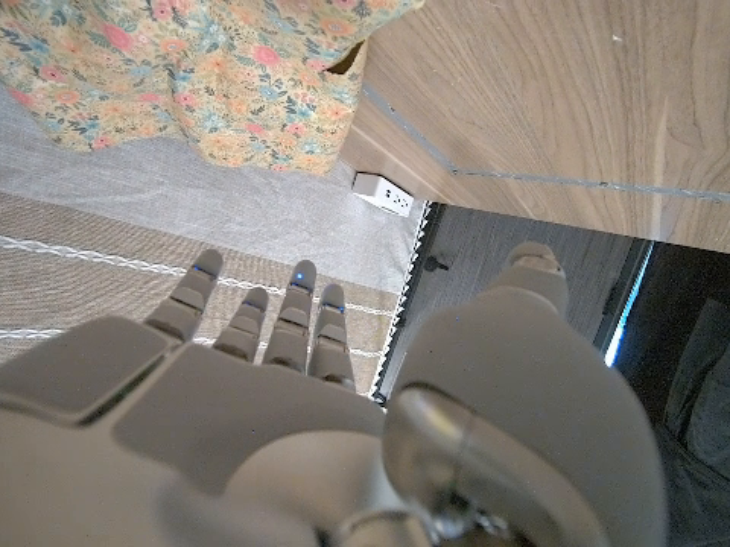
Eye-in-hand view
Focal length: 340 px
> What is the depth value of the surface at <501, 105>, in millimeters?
That's 331 mm.
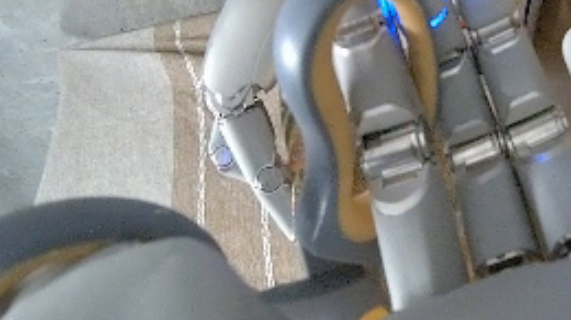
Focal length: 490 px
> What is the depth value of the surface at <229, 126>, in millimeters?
That's 288 mm.
